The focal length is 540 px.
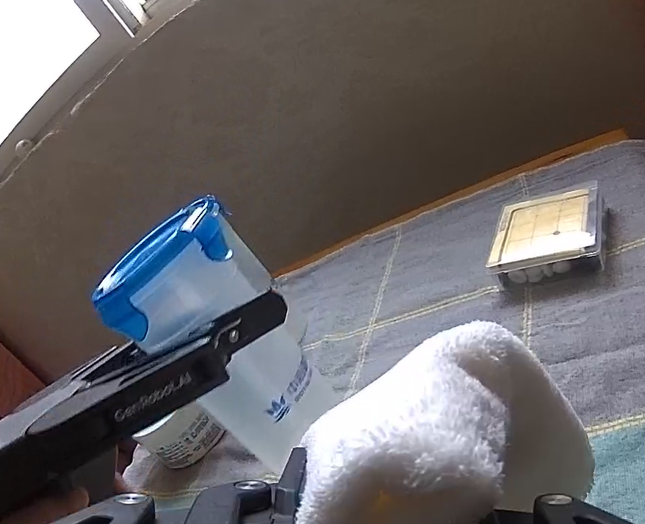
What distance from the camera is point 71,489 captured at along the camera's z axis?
0.710 ft

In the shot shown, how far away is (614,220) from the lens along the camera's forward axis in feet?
1.308

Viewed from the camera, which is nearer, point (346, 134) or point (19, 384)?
point (346, 134)

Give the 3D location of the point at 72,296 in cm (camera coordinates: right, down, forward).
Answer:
(-57.0, 6.5, 116.0)

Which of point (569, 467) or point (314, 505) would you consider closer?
point (314, 505)

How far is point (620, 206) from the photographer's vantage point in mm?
406

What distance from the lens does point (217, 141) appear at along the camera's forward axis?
86.5cm

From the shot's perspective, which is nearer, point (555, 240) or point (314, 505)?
point (314, 505)

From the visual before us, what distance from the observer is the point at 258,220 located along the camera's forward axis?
3.075 ft

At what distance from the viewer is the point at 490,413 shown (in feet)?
0.297

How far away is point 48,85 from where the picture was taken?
0.962m

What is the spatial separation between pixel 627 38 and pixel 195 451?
28.77 inches

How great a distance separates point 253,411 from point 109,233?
2.761ft

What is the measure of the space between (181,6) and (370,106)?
1.128 feet

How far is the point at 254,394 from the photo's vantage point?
286 mm

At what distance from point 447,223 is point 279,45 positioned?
1.273 feet

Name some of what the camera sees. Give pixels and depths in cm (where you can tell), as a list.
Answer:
- clear flat box [552,236]
- grey checked cloth [641,337]: 29.6 cm

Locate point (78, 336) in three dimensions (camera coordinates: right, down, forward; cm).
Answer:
(-59.5, 16.6, 123.5)
